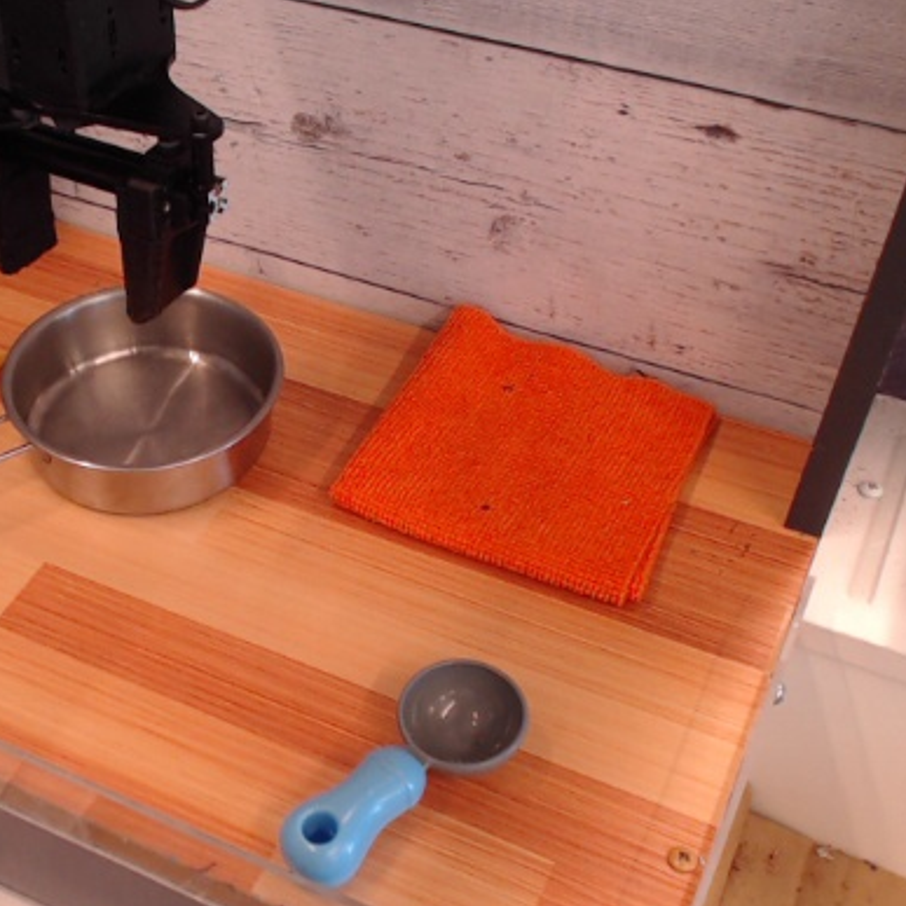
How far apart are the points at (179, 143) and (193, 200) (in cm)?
1.7
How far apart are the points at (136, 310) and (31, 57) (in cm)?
7.9
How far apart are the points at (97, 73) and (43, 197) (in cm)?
7.2
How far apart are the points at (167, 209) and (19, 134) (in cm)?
5.8
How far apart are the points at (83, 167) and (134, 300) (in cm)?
4.2
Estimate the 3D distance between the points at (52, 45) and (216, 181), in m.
0.058
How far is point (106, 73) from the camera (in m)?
0.399
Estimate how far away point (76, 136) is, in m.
0.425
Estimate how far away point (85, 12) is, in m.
0.381
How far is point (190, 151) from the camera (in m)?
0.396
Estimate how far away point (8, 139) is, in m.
0.431
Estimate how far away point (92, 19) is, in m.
0.385
